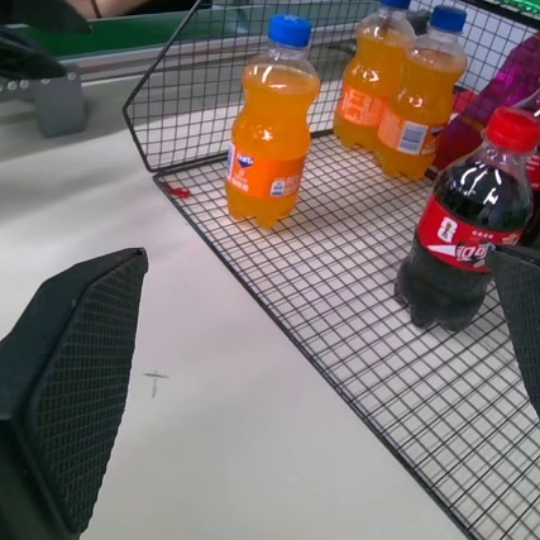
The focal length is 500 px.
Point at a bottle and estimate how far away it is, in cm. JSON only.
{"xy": [271, 138], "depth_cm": 36.5}
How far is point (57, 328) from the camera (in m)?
0.068
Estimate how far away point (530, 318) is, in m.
0.086
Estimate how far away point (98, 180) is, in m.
0.432
